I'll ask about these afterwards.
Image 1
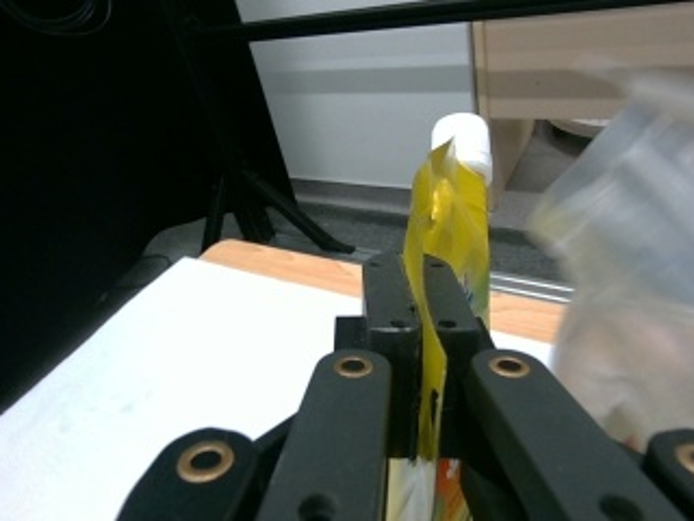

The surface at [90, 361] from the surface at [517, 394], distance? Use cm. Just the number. 50
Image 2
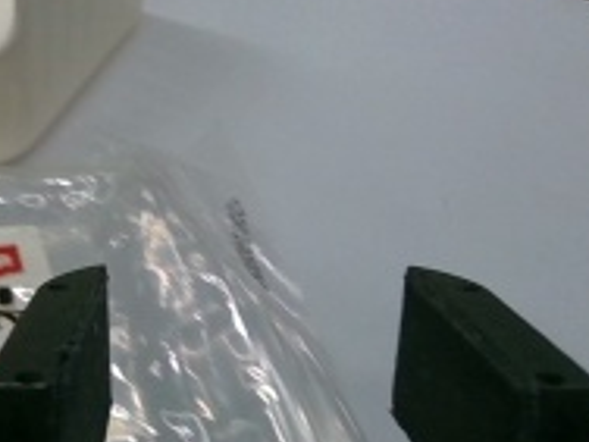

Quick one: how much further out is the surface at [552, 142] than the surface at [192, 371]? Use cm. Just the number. 12
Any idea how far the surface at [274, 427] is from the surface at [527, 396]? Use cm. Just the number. 12
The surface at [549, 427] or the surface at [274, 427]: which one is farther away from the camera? surface at [274, 427]
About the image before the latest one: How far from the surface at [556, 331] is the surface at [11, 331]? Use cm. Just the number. 144
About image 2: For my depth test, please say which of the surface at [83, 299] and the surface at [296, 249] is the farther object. surface at [296, 249]
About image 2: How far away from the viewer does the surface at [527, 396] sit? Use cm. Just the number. 7
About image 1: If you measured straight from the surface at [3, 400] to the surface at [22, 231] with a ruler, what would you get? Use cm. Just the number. 49
